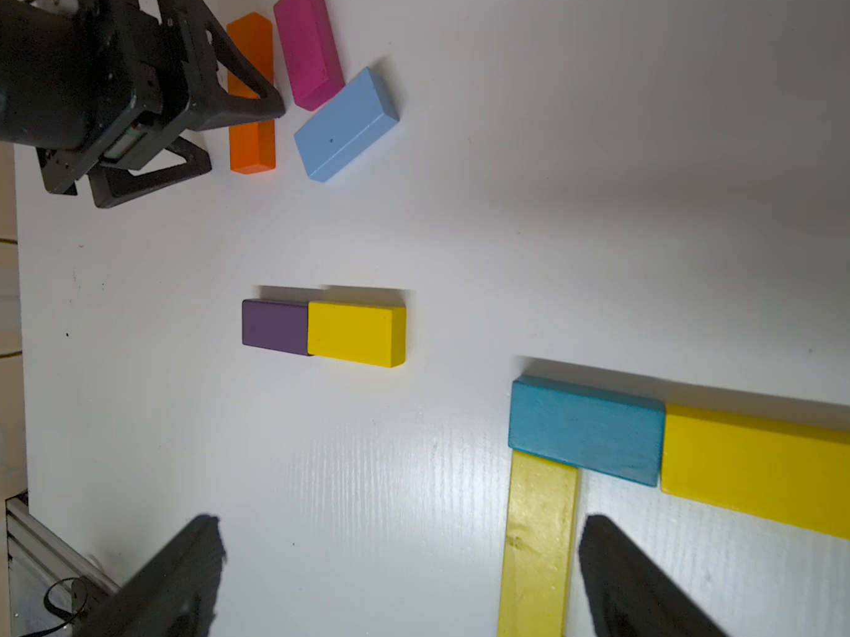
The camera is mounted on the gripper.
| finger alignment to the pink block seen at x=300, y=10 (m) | 0.06 to the left, then 0.12 up |
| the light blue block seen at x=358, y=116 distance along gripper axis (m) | 0.18 |
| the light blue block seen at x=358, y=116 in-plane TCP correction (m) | 0.02 to the left, then 0.07 up |
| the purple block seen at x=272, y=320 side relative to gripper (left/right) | left |
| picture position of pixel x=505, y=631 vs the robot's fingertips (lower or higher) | lower |
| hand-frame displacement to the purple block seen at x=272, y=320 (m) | 0.08 to the left, then 0.04 down, then 0.17 forward |
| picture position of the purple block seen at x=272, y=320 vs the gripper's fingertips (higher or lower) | higher |
